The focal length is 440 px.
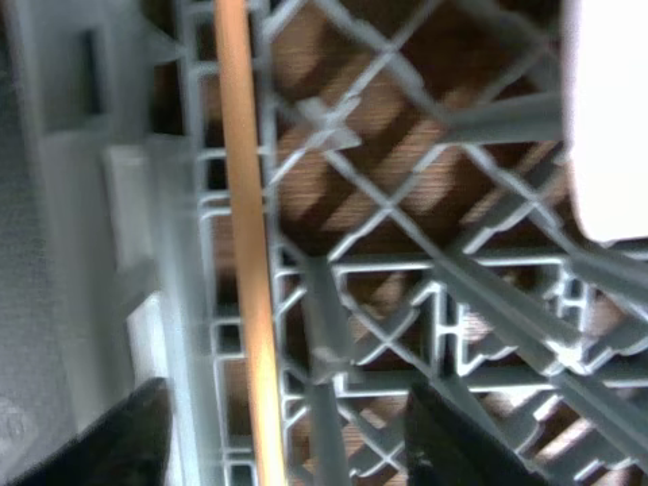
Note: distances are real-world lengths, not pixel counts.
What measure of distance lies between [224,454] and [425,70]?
179mm

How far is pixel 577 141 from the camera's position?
88 millimetres

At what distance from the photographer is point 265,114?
0.536 feet

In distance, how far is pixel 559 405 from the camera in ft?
0.681

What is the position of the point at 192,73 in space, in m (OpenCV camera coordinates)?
(-0.048, -0.062, 0.156)

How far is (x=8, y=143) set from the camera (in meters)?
0.168

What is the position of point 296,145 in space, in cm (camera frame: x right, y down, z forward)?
(-1.1, -3.8, 17.0)

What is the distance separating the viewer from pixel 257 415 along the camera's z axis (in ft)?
0.422

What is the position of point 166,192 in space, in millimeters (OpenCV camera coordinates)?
(-48, -15, 129)

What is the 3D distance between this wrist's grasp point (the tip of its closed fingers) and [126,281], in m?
0.046

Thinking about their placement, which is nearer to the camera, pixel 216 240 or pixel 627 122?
pixel 627 122

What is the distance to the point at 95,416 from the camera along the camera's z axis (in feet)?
0.301

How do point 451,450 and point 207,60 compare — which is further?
point 207,60

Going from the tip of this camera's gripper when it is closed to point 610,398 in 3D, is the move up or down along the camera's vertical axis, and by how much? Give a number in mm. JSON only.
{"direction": "down", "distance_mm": 25}

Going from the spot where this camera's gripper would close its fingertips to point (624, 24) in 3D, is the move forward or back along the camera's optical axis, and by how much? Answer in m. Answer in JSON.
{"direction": "back", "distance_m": 0.017}

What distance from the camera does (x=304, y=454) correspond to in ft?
0.649

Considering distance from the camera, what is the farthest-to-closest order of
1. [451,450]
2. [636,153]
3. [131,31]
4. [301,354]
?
1. [301,354]
2. [131,31]
3. [636,153]
4. [451,450]

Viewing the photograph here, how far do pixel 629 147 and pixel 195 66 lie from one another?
133 mm

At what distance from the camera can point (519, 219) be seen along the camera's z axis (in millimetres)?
170

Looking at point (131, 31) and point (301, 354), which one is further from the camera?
point (301, 354)

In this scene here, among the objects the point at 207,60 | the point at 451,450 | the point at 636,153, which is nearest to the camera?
the point at 451,450

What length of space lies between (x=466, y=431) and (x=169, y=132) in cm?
14.5

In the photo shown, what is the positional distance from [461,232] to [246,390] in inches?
4.49

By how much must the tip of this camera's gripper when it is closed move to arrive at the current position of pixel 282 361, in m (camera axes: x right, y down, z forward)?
(-0.008, 0.015, 0.089)

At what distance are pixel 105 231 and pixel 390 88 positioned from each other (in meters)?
0.121

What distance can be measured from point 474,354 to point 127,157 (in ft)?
0.509

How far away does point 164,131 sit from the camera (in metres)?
0.166
